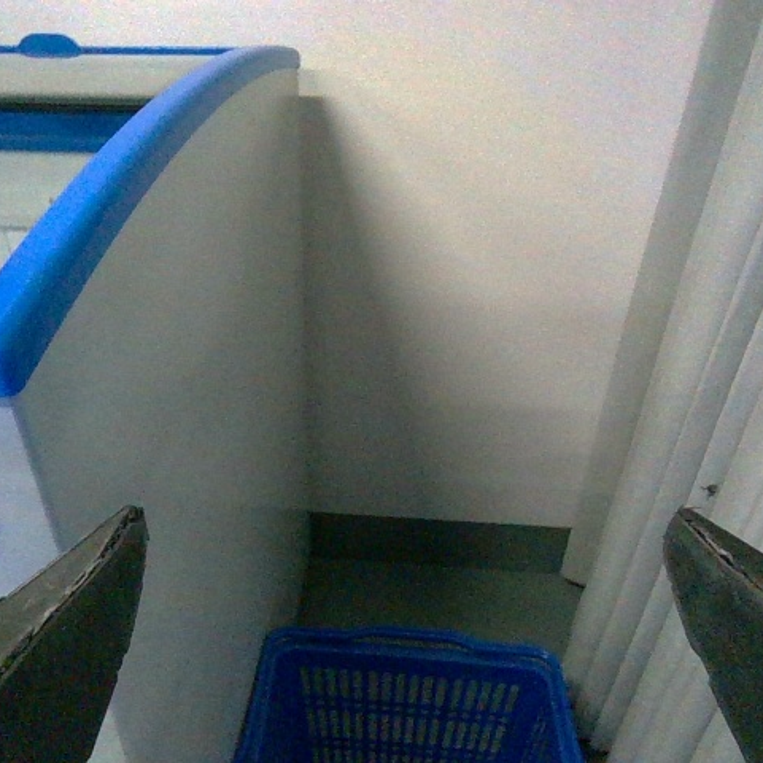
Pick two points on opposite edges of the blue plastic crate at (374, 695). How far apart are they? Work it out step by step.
Actual size ≈ 31.1 cm
Edges: (253, 695), (565, 695)
Size in the image = 565 - 253 = 312 px
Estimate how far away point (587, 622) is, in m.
0.824
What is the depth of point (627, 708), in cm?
75.9
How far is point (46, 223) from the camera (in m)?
0.275
